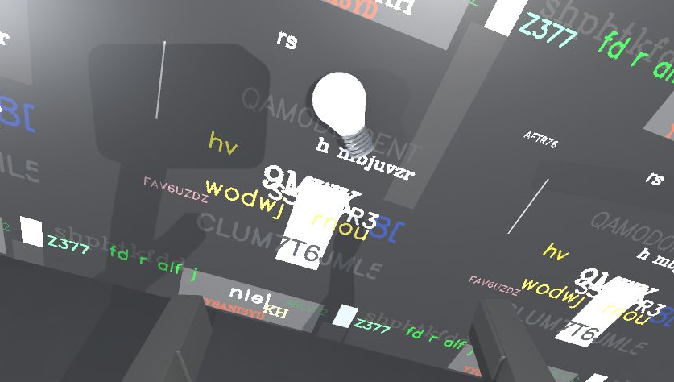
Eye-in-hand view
Q1. distance from the bulb seen at x=344, y=110 to the point at x=108, y=226? I need it in inches. Just the number.
A1. 6.0

Q2. The bulb seen at x=344, y=110 — depth? I need it in inches. Just the number.
A2. 5.8

Q3. Guess how far the point at x=635, y=162 is from the lens. I need it in inches. Just the number.
A3. 7.0

Q4. What's the depth of the point at x=134, y=15 in this frame? I need it in inches. Just the number.
A4. 6.0

Q5. what is distance of the point at x=360, y=221 to the camera
I need it in inches. Just the number.
A5. 7.9

Q6. depth from camera for the point at x=419, y=114
I need it in inches. Just the number.
A6. 6.7

Q7. What is the distance between the camera and the point at x=130, y=39? I need it in inches. Just the number.
A7. 6.2

